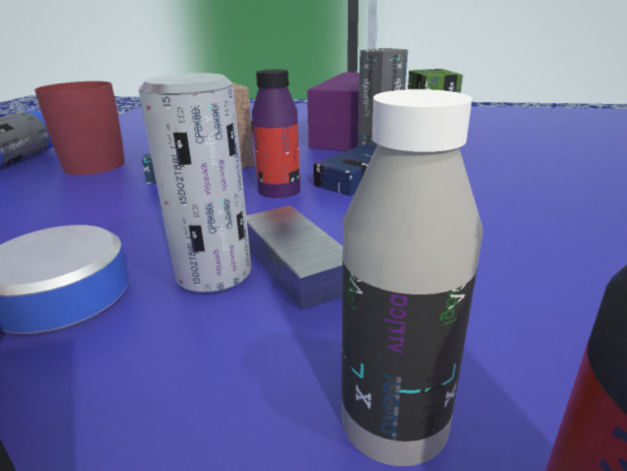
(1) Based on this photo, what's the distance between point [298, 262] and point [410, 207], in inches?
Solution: 6
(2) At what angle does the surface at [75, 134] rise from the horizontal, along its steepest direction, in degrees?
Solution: 87
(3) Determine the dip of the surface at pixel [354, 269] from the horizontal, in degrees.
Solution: 89
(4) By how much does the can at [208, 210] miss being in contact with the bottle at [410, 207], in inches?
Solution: 4
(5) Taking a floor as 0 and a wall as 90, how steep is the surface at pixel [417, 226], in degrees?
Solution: 68
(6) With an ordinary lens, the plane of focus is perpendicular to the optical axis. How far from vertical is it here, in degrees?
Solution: 27
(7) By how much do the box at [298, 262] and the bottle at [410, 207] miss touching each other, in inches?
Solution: 3
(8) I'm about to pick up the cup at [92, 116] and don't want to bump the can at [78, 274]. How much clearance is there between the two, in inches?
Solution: 9
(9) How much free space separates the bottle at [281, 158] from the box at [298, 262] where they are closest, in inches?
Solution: 3
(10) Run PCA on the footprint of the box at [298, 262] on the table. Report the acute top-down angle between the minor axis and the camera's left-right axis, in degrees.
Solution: 28
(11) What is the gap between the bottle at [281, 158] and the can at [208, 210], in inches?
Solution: 5
